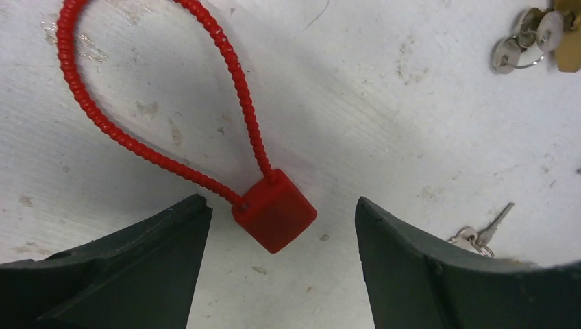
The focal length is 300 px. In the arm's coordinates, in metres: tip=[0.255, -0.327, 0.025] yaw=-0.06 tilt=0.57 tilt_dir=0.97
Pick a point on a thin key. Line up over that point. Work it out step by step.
Thin key: pixel (487, 232)
Spot straight below the gripper: (278, 201)
Offset right in the image ~ 0.169 m
Offset up in the image ~ -0.062 m
Image right, in the arm's axes = (cos(yaw), sin(yaw)) = (cos(-0.06), sin(-0.06)) = (0.998, -0.060)
Image up, in the arm's axes = (-sin(yaw), cos(yaw)) = (0.060, 0.998)
Move = offset right * image right + offset up * image up = 0.169 * (0.998, -0.060) + (-0.062) * (0.060, 0.998) = (0.165, -0.072) m
Target = tip + move = (0.255, -0.327) + (0.165, -0.072) = (0.420, -0.399) m
Length of the move = sqrt(0.165**2 + (-0.072)**2) = 0.180 m
Lined up already (within 0.02 m)? 0.180 >= 0.02, so no
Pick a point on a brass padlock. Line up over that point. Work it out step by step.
Brass padlock: pixel (567, 51)
Spot straight below the gripper: (278, 201)
Offset right in the image ~ 0.169 m
Offset up in the image ~ 0.068 m
Image right, in the arm's axes = (cos(yaw), sin(yaw)) = (cos(-0.06), sin(-0.06)) = (0.998, -0.060)
Image up, in the arm's axes = (-sin(yaw), cos(yaw)) = (0.060, 0.998)
Move = offset right * image right + offset up * image up = 0.169 * (0.998, -0.060) + 0.068 * (0.060, 0.998) = (0.173, 0.058) m
Target = tip + move = (0.255, -0.327) + (0.173, 0.058) = (0.428, -0.269) m
Length of the move = sqrt(0.173**2 + 0.058**2) = 0.182 m
Lined up already (within 0.02 m)? 0.182 >= 0.02, so no
